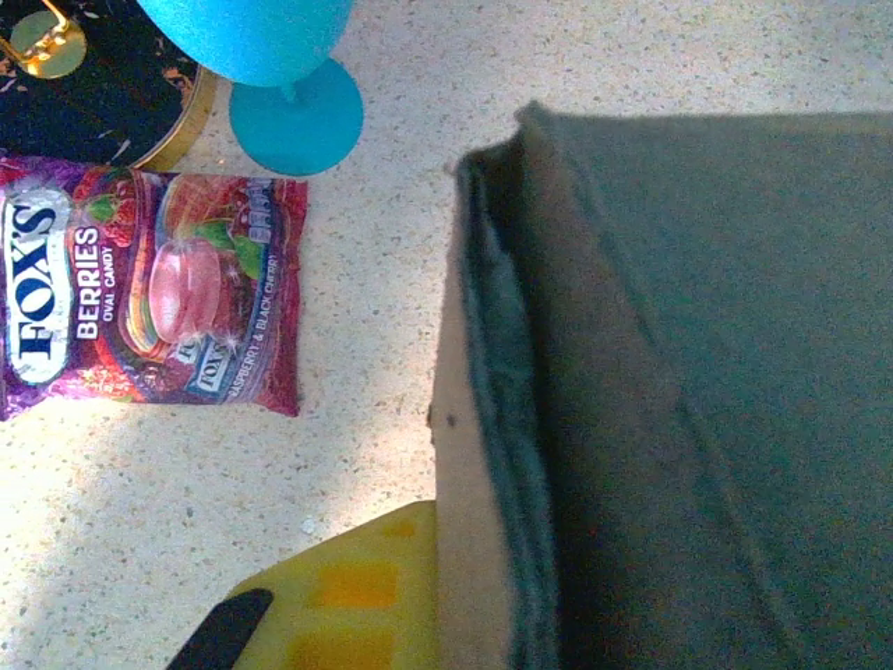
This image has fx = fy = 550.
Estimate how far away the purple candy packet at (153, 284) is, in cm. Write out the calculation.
Physical span ≈ 11.4 cm
Endpoints: (153, 173), (153, 402)
Apparent span = 402 - 173 = 229 px
Depth = focal length × physical span / apparent span = 550 × 11.4 / 229 = 27.4 cm
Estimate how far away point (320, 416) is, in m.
0.30
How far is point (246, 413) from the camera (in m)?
0.30
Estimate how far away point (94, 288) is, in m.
0.26
